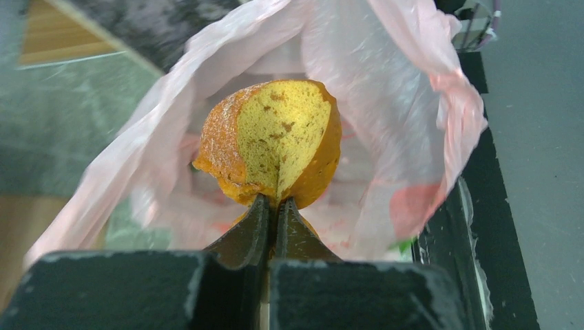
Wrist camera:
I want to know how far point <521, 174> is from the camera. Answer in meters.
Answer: Depth: 0.376 m.
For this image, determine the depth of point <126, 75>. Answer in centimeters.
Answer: That's 51.0 cm.
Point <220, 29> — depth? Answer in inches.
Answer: 8.2 in from the camera.
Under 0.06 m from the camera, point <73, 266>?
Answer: yes
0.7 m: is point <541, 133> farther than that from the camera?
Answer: no
